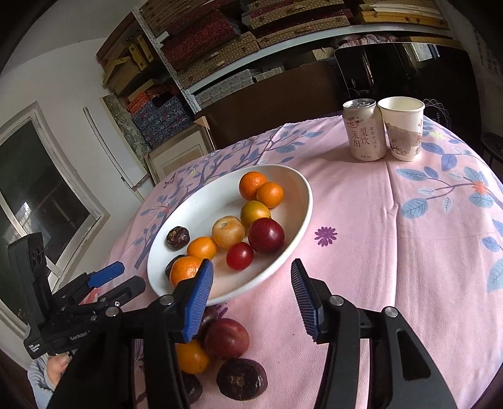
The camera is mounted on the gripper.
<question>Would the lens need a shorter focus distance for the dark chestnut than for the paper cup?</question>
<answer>Yes</answer>
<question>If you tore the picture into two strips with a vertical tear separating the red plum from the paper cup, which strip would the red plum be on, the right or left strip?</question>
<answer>Left</answer>
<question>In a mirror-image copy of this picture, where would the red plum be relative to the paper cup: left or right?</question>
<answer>Right</answer>
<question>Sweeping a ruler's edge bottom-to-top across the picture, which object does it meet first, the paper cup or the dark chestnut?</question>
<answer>The dark chestnut</answer>
